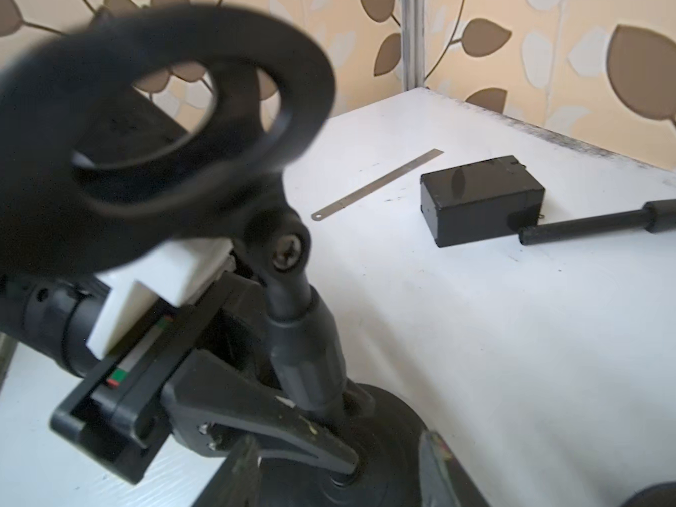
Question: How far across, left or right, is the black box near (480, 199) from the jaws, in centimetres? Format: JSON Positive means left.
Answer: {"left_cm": -13.6}

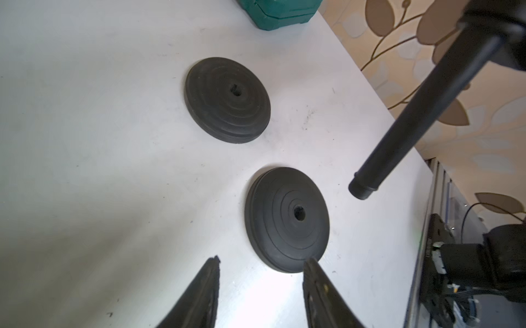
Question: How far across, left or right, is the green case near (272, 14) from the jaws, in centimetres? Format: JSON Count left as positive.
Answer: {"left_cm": -1.8}

